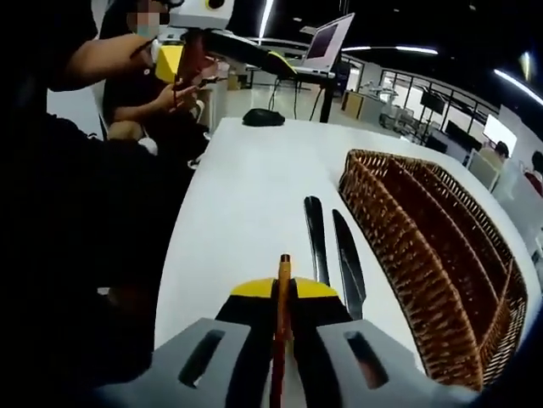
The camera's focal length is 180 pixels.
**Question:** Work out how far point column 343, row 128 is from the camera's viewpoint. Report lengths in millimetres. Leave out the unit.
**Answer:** 471

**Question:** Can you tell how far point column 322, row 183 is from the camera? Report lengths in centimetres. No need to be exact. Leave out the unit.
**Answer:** 23

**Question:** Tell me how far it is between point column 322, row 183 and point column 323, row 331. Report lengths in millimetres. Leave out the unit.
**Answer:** 197

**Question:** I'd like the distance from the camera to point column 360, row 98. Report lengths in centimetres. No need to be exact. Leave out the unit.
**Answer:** 388

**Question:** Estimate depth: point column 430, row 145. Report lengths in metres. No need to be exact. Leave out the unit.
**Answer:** 2.91

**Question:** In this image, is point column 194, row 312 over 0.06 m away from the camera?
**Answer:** Yes

